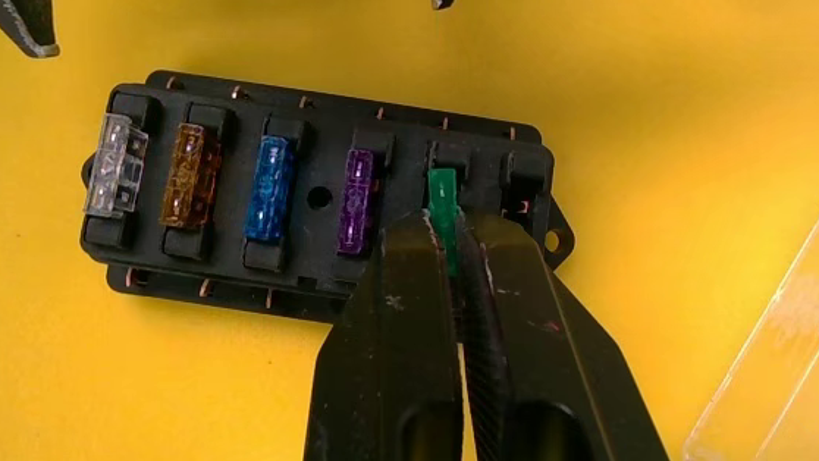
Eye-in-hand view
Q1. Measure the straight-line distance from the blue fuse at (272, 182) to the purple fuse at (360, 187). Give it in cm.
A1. ~1.8 cm.

